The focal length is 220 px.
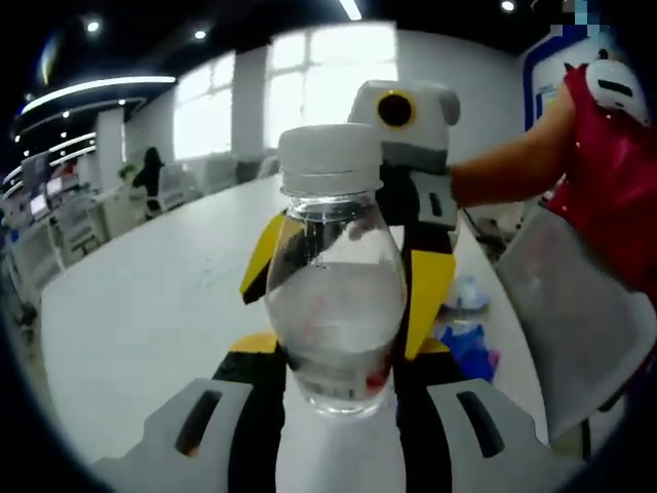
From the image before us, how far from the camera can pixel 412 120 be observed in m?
0.121

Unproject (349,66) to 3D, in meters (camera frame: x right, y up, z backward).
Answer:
(0.144, 2.102, -1.996)

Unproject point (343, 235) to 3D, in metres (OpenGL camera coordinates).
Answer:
(0.002, 0.002, -0.063)

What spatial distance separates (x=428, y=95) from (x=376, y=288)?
131mm

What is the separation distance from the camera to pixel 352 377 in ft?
0.238

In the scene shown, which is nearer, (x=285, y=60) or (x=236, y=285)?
(x=236, y=285)

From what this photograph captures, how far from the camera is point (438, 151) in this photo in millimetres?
128

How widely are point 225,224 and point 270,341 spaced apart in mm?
626

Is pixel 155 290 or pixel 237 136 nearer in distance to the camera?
pixel 155 290

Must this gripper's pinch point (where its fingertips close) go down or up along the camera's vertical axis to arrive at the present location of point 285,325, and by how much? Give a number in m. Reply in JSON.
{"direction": "up", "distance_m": 0.022}

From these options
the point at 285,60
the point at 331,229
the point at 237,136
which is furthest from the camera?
the point at 237,136

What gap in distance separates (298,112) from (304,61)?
0.760 m

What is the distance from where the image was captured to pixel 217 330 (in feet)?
0.848

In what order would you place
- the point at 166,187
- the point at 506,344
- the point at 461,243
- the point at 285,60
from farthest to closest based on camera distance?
1. the point at 285,60
2. the point at 166,187
3. the point at 461,243
4. the point at 506,344

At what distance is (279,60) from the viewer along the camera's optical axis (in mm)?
2128

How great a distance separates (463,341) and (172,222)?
0.897 meters

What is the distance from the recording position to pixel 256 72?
2.256 meters

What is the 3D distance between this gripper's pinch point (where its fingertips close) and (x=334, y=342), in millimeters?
62

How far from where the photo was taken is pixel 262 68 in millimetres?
2214

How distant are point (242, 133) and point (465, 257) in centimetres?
323.4

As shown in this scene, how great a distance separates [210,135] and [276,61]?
1.606 m

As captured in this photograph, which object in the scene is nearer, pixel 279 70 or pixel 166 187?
pixel 166 187

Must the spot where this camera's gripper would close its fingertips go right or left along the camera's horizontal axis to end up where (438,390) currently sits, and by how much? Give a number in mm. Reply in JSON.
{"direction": "right", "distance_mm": 35}

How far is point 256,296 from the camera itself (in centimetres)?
9.2

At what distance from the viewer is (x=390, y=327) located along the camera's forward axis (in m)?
0.070

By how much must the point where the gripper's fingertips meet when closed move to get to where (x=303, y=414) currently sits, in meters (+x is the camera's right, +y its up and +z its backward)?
(-0.032, -0.125, -0.043)

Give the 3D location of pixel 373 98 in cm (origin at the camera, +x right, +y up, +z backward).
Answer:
(2.4, 9.5, -12.1)
